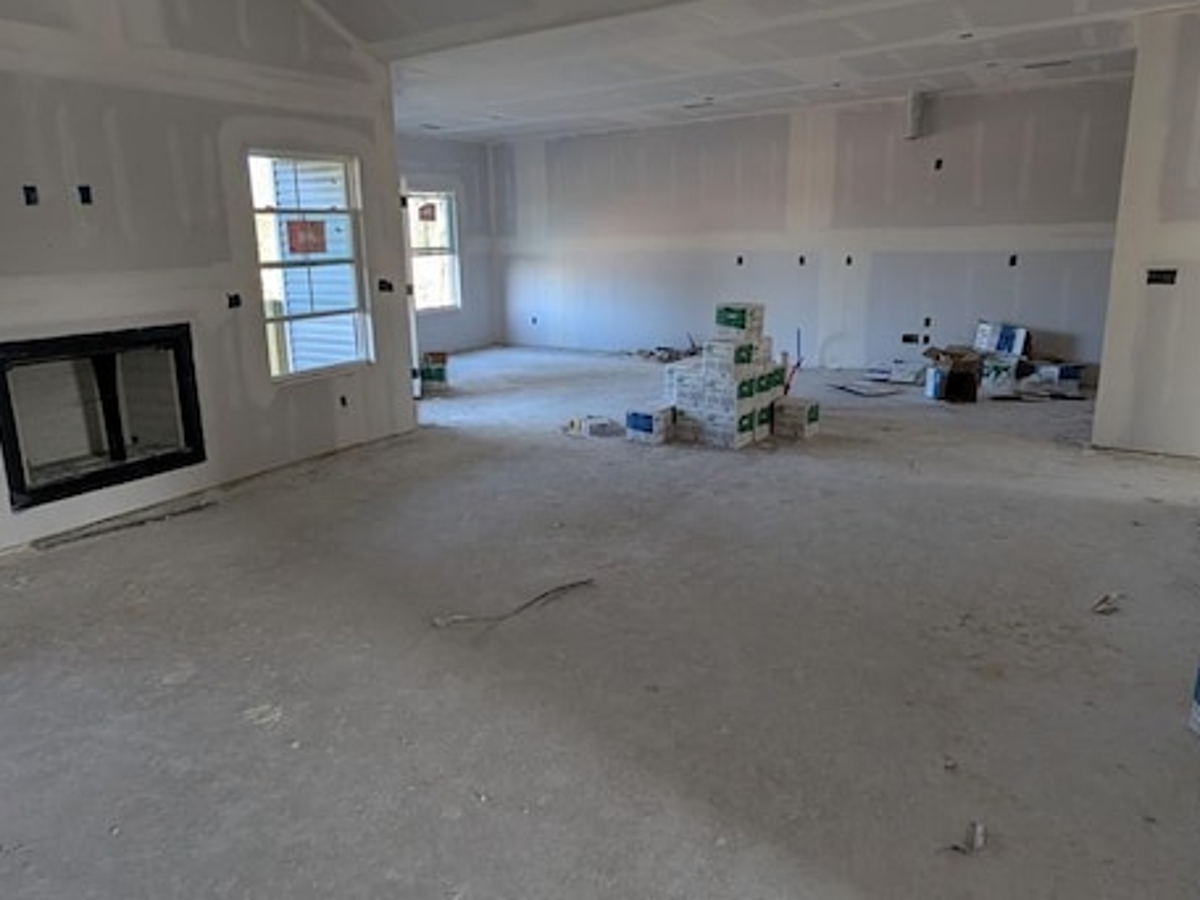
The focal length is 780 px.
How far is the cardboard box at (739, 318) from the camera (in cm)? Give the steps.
Endpoints: (714, 315), (764, 318)
True span ~ 35.7 cm
Apparent span = sqrt((764 - 714)**2 + (318 - 315)**2) = 50 px
Depth = focal length * true span / apparent span = 780 * 35.7 / 50 = 556.9 cm
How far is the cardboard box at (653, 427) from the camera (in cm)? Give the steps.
Endpoints: (623, 424), (675, 424)
True span ~ 37.7 cm
Apparent span = 675 - 623 = 52 px
Depth = focal length * true span / apparent span = 780 * 37.7 / 52 = 565.5 cm
